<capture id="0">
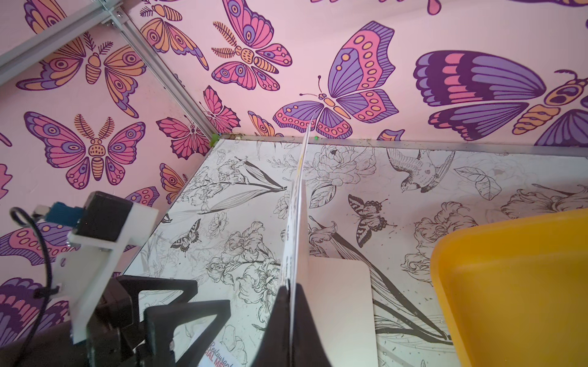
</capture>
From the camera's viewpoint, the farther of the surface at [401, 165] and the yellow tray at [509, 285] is the surface at [401, 165].
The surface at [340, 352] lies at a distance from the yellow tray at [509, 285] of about 8.6 inches.
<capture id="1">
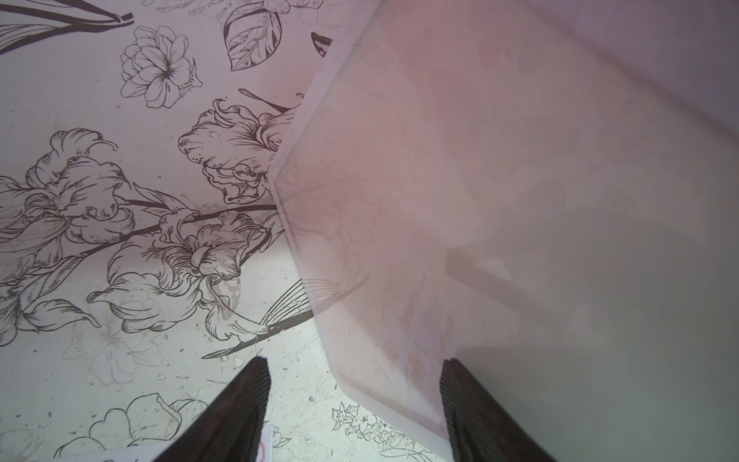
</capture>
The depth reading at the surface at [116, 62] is 7.7 inches.
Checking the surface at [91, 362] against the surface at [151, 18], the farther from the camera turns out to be the surface at [151, 18].
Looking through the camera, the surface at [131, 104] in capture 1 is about 7.6 inches away.
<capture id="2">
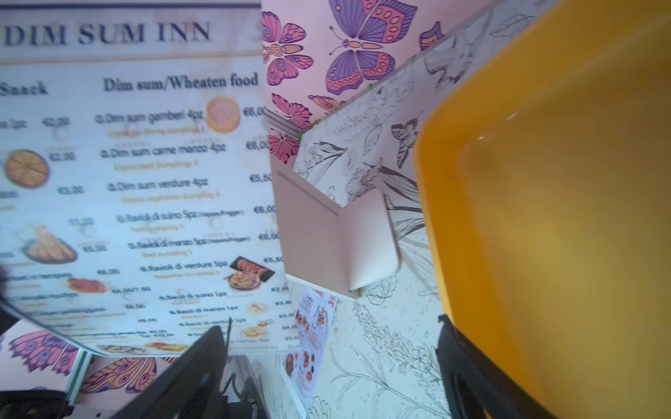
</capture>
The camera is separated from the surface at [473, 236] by 9.8 inches.
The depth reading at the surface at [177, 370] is 2.8 inches.
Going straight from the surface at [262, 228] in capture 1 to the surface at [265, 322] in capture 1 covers 2.7 inches.
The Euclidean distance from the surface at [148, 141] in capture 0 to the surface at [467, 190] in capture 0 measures 29.7 inches.
